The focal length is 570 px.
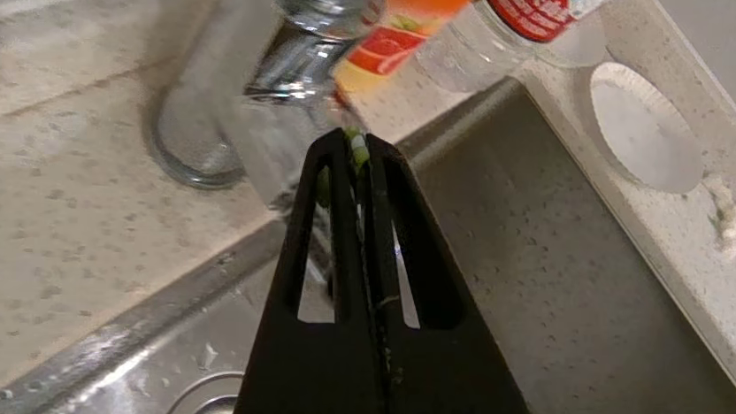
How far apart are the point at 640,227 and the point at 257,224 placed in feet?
0.959

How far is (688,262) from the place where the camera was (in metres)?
0.442

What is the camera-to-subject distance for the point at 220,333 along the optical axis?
1.509 ft

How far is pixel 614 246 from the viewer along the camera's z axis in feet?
1.481

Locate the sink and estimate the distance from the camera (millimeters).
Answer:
(529, 280), 505 millimeters

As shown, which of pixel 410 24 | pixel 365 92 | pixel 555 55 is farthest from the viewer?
pixel 555 55

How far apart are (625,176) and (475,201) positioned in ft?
0.377

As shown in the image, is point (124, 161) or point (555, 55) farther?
point (555, 55)

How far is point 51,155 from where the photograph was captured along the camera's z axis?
234mm

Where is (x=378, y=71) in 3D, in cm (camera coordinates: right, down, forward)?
(0.5, -7.2, 30.5)

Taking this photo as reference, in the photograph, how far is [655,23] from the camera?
1.588 feet

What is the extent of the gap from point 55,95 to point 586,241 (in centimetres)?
38.6

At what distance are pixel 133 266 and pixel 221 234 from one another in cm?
4.4

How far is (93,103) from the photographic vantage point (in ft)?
0.802

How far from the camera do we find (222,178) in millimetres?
269

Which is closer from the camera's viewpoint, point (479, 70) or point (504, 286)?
point (479, 70)

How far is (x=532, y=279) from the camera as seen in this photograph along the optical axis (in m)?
0.504

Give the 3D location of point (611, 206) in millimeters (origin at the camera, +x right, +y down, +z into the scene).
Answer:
(175, -1, 441)
